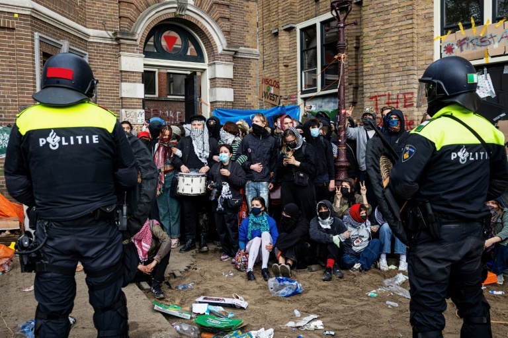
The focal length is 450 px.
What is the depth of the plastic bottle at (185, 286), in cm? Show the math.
Endpoints: (174, 288), (194, 285)
Physical span ~ 25.9 cm
Span in pixels = sqrt((194 - 174)**2 + (288 - 285)**2) = 20 px
Depth = focal length * physical span / span in pixels = 450 * 25.9 / 20 = 582.8 cm
